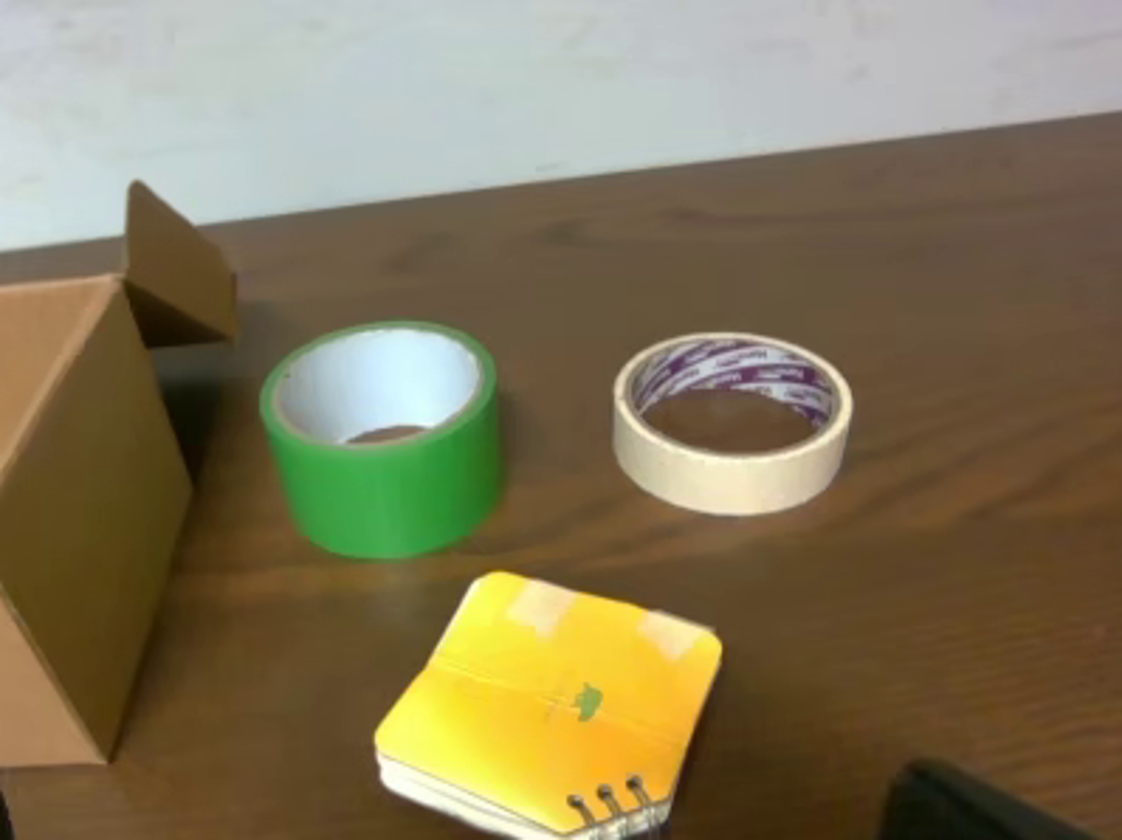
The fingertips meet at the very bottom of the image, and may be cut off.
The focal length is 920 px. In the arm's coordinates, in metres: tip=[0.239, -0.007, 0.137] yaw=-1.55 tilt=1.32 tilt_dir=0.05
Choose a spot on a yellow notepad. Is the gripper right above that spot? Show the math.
Yellow notepad: at (537, 731)
Spot straight below the gripper: below the image
Offset right in the image ≈ 0.011 m
Offset up in the image ≈ 0.109 m
Image right, in the arm's axes = (cos(yaw), sin(yaw)) = (cos(-1.55), sin(-1.55)) = (0.021, -1.000)
Image up, in the arm's axes = (-sin(yaw), cos(yaw)) = (1.000, 0.021)
Move = offset right × image right + offset up × image up = 0.011 × (0.021, -1.000) + 0.109 × (1.000, 0.021) = (0.109, -0.009) m
New position = tip + move = (0.239, -0.007) + (0.109, -0.009) = (0.348, -0.016) m
Length of the move = √(0.109² + (-0.009)²) = 0.109 m
Lined up (within 0.02 m)? 0.109 ≥ 0.02, so no
